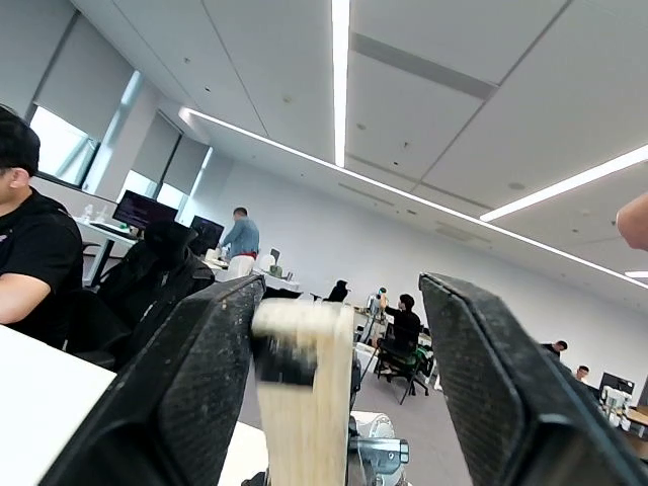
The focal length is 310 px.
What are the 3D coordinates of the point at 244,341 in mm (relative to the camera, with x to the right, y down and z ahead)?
(-24, 21, 82)

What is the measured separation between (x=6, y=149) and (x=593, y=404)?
47.74 inches

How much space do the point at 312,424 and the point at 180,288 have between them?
1324 mm

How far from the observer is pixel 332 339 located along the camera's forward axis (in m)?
0.083

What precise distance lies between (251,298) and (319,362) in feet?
0.087

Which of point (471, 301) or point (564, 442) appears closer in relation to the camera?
point (564, 442)

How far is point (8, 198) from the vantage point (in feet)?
2.735

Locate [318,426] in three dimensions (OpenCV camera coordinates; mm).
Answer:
(-5, 49, 92)

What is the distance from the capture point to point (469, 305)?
6.9 cm

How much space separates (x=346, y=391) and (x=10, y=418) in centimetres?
64.1

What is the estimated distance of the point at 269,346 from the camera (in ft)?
0.273

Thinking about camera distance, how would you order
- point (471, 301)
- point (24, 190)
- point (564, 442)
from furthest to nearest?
point (24, 190)
point (471, 301)
point (564, 442)

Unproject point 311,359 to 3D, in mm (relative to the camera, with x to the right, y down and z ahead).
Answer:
(-6, 26, 84)

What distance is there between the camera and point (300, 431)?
0.306ft

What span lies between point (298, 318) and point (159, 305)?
134.7cm

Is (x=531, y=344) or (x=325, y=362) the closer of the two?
(x=531, y=344)

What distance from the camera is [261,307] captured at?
3.54 inches

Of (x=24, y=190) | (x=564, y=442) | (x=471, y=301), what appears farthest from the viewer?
(x=24, y=190)

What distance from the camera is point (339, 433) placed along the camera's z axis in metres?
0.094

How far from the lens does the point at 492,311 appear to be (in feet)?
0.217

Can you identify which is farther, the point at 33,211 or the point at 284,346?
the point at 33,211

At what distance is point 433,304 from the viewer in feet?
0.293
